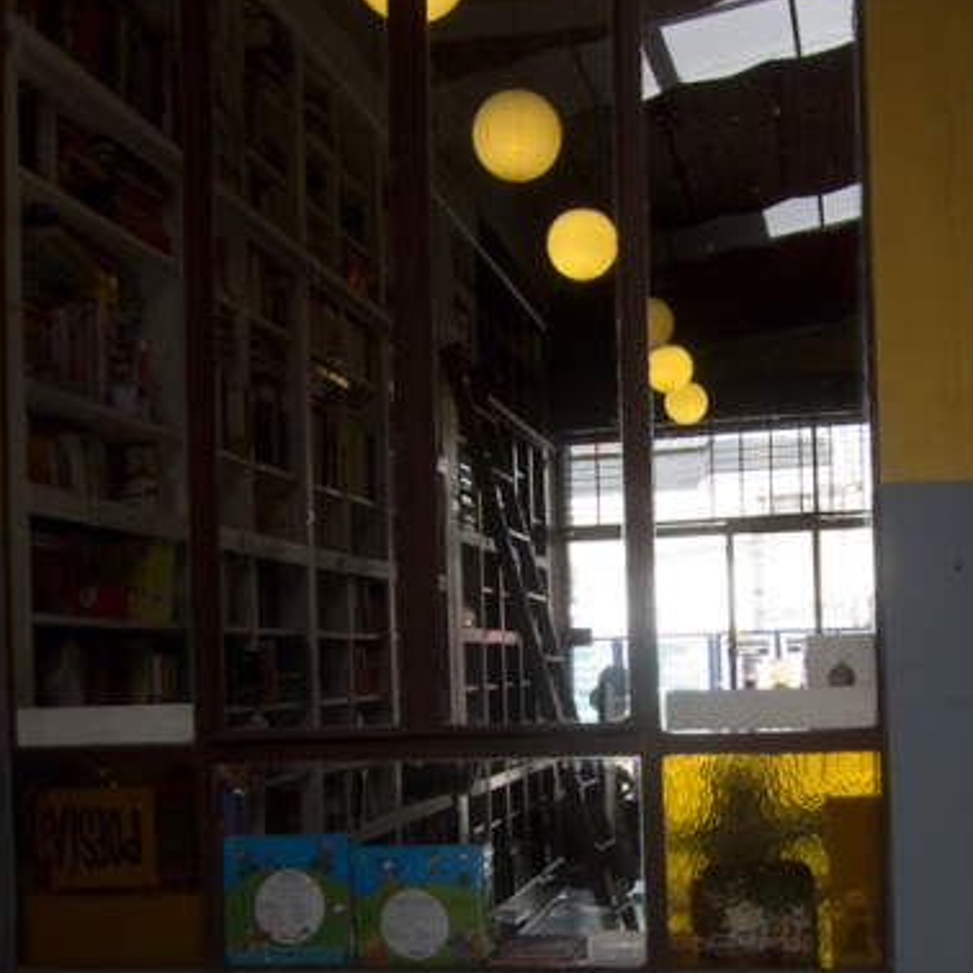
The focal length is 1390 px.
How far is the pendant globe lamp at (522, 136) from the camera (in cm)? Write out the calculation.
Endpoints: (517, 89), (517, 184)
Physical span ≈ 22.7 cm
Apparent span = 184 − 89 = 95 px
Distance from the camera = focal length × physical span ÷ apparent span = 1390 × 22.7 ÷ 95 = 332.1 cm
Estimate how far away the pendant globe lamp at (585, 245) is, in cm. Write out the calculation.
Endpoints: (581, 207), (581, 283)
Physical span ≈ 17.2 cm
Apparent span = 283 − 207 = 76 px
Distance from the camera = focal length × physical span ÷ apparent span = 1390 × 17.2 ÷ 76 = 314.6 cm
